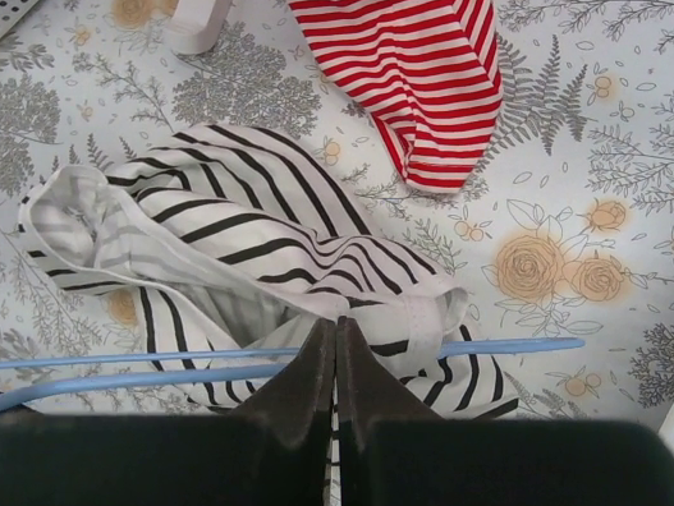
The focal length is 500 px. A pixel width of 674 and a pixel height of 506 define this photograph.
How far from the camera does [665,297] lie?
0.293 m

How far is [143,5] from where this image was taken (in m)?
0.408

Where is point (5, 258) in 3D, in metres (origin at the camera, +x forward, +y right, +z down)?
(0.421, -0.279, 0.005)

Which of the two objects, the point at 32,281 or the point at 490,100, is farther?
the point at 32,281

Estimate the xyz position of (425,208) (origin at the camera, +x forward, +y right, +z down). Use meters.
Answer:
(0.334, 0.059, -0.029)

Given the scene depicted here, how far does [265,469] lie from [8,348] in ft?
1.521

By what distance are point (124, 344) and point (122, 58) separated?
0.229 meters

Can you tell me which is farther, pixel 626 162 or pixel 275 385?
pixel 626 162

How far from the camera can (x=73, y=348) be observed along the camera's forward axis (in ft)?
1.300

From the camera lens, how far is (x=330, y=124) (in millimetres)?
357

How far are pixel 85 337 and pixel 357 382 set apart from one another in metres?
0.366

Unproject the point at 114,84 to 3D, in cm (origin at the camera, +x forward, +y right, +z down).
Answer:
(40.8, -18.0, -13.6)

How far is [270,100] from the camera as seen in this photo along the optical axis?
1.216 feet

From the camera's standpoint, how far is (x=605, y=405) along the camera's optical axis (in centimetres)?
29.6

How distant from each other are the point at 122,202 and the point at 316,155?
133 millimetres

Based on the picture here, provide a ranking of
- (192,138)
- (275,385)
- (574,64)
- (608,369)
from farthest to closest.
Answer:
(192,138) > (574,64) > (608,369) > (275,385)

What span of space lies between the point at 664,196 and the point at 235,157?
0.878ft

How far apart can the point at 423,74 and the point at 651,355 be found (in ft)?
0.720

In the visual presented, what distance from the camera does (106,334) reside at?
1.277ft

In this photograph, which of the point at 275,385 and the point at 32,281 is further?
the point at 32,281

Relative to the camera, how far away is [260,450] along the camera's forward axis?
0.123ft

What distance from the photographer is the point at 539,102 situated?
322mm

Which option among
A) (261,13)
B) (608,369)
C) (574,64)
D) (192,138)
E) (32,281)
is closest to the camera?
(608,369)
